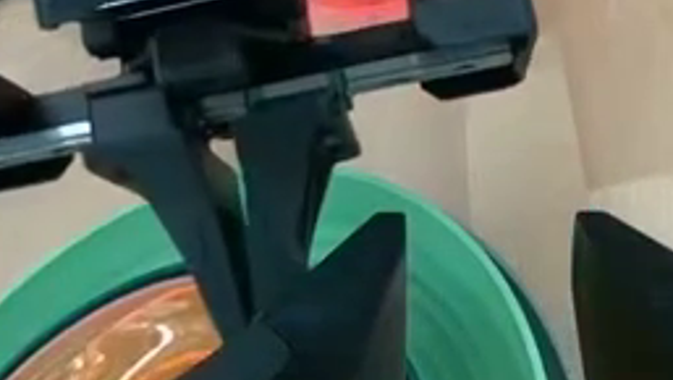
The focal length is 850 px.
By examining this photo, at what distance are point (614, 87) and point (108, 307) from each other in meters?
0.217

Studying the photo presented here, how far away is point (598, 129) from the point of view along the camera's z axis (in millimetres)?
335

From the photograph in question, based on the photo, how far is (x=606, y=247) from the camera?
0.092 m

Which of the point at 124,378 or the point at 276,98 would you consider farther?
the point at 124,378

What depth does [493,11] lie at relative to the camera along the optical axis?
0.731ft

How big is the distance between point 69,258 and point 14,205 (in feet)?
0.426

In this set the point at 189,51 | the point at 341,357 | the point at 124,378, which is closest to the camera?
the point at 341,357

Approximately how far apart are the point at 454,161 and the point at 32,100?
17.4cm

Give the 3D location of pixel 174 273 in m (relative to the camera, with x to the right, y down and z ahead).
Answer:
(-0.059, 0.030, 0.323)

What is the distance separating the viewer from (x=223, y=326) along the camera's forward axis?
238 millimetres

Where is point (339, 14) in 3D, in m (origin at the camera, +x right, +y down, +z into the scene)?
(0.002, -0.096, 0.458)

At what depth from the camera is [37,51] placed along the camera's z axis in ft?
1.869

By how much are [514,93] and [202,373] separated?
31.7 cm

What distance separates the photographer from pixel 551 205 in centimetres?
32.3

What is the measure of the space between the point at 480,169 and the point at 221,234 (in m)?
0.148

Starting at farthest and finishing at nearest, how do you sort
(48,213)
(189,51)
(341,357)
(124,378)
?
(48,213)
(124,378)
(189,51)
(341,357)

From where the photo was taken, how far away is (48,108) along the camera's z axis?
25.1 cm

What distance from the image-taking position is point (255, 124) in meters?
0.234

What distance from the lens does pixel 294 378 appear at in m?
0.066

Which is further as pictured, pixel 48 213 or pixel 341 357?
pixel 48 213

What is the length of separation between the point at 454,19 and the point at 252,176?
69 mm

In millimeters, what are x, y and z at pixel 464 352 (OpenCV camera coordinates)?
(40, 50, 266)

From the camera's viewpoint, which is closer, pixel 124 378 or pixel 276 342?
pixel 276 342
